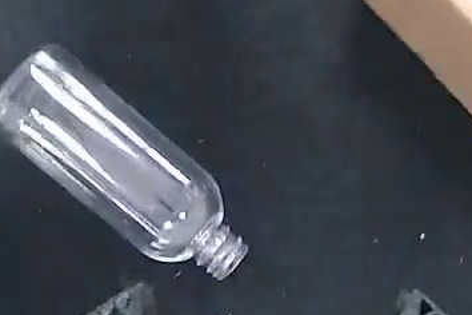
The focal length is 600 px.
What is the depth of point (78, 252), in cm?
26.1
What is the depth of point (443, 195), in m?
0.264
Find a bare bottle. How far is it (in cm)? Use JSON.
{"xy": [112, 167], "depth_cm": 24.5}
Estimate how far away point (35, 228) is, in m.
0.260
